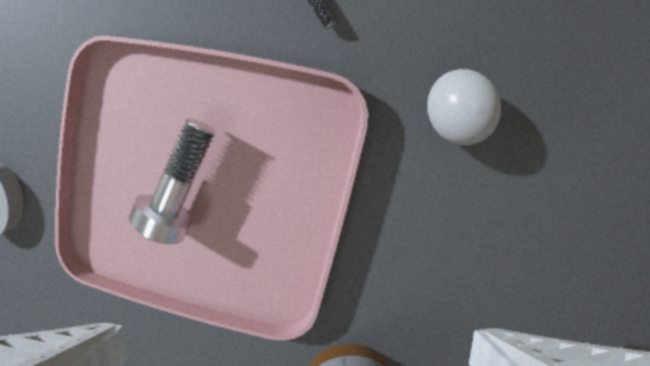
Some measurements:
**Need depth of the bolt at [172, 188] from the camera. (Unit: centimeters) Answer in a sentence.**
I'd say 21.1 cm.

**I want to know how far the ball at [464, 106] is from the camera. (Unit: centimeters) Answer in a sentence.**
The ball at [464, 106] sits about 19.3 cm away.

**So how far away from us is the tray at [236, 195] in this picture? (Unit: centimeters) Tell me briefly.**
Looks like 24.1 cm.

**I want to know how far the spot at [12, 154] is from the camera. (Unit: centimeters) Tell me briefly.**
Estimated at 23.6 cm.

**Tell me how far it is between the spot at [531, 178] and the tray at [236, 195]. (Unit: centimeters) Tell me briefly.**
~19.6 cm

